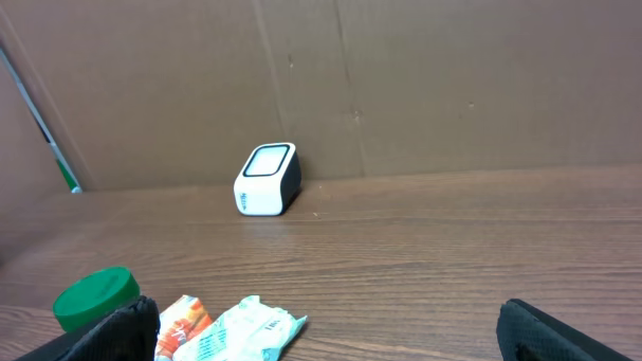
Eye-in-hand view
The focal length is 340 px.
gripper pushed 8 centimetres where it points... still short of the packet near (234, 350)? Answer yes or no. Yes
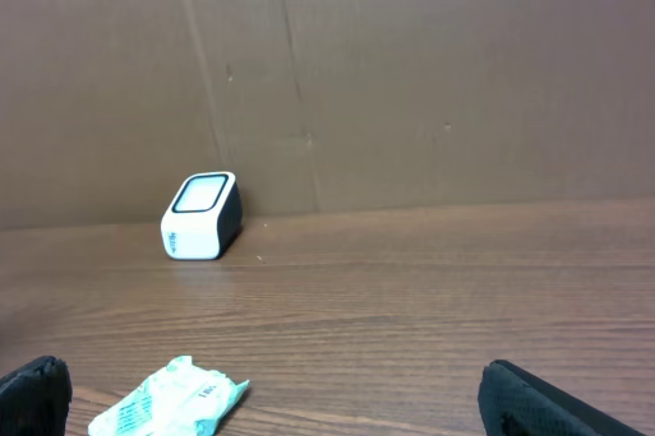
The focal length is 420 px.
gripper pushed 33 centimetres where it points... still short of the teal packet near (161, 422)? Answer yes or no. No
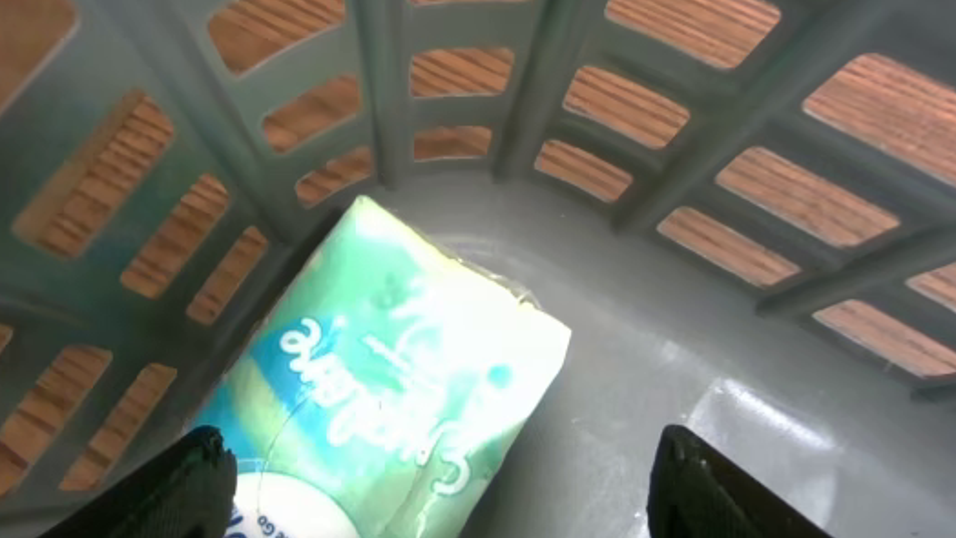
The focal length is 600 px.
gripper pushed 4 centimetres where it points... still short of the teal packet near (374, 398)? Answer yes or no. No
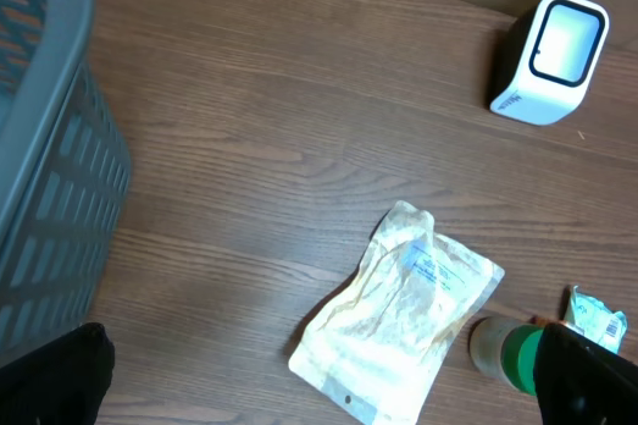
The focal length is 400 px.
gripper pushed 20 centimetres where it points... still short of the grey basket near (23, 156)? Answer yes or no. No
